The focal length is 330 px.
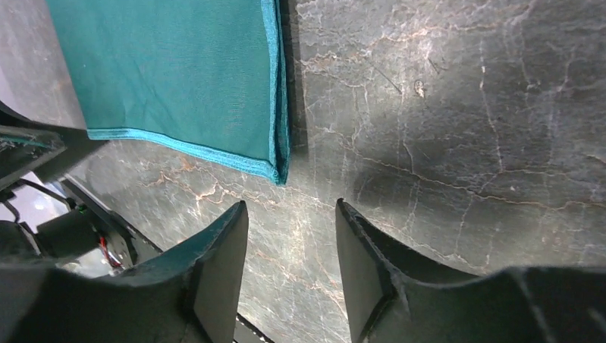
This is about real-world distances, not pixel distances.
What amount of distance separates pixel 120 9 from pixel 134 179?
16.5 centimetres

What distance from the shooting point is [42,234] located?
0.40m

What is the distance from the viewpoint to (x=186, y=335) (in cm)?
6.2

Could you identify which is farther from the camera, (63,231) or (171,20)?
(63,231)

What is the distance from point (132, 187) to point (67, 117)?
138 millimetres

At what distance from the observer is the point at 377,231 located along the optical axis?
10.7cm

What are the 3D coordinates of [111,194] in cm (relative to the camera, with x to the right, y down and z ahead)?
(-23.0, 2.8, 38.7)

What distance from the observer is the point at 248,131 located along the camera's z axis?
0.18 meters

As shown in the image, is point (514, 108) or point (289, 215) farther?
point (289, 215)

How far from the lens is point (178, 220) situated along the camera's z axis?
0.29 meters

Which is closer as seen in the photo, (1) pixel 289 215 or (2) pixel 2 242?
(1) pixel 289 215

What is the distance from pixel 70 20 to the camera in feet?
0.83

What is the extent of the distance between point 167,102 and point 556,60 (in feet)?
0.67

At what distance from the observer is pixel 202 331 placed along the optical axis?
0.07 metres

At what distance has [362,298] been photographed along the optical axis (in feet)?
0.27

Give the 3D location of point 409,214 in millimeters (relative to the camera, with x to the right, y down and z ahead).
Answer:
(45, 18, 139)

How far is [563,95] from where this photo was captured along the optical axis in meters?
0.09

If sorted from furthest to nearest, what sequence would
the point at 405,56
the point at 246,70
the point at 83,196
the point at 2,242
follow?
the point at 83,196, the point at 2,242, the point at 246,70, the point at 405,56

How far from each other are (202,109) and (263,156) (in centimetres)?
5.4

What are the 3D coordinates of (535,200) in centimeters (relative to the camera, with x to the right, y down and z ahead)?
(7.5, 1.0, 10.8)

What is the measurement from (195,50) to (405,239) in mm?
149

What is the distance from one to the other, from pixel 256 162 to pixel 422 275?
122 millimetres

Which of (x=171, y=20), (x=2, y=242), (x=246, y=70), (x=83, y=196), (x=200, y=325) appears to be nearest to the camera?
(x=200, y=325)
